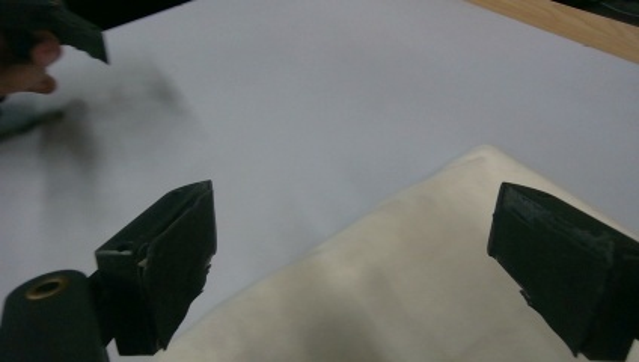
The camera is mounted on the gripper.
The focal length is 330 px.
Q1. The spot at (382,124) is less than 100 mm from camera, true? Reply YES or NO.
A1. NO.

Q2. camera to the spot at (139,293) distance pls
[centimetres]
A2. ~6.2 cm.

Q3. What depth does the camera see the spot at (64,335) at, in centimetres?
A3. ~5.0 cm.

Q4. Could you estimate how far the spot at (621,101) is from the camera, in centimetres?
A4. ~23.1 cm.

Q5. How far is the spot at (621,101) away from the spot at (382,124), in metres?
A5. ~0.168 m.

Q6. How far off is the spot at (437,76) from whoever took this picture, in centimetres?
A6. ~27.6 cm.

